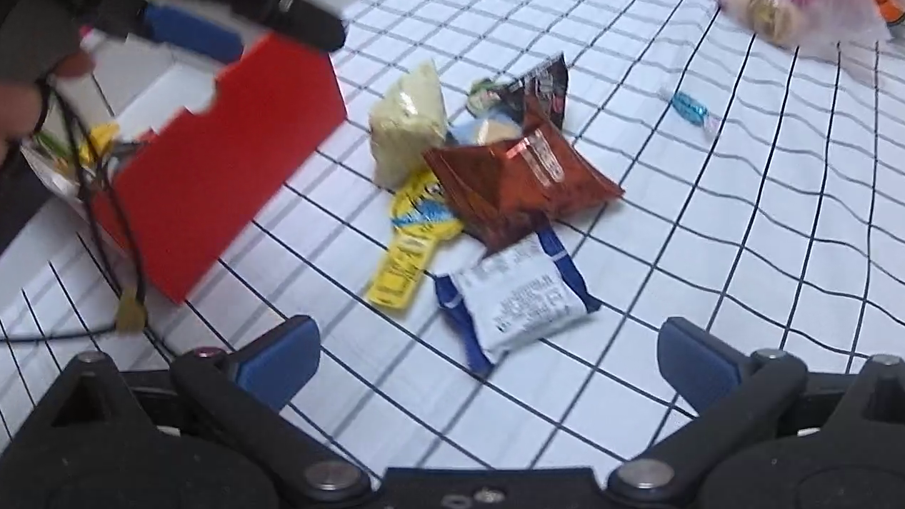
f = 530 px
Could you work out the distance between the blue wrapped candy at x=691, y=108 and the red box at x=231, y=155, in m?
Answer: Roughly 0.343 metres.
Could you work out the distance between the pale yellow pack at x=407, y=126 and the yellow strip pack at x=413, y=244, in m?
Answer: Roughly 0.075 metres.
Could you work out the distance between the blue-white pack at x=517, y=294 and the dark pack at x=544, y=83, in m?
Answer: Roughly 0.161 metres.
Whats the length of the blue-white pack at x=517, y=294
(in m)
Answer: Roughly 0.078 metres.
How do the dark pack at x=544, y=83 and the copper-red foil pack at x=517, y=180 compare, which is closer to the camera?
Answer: The copper-red foil pack.
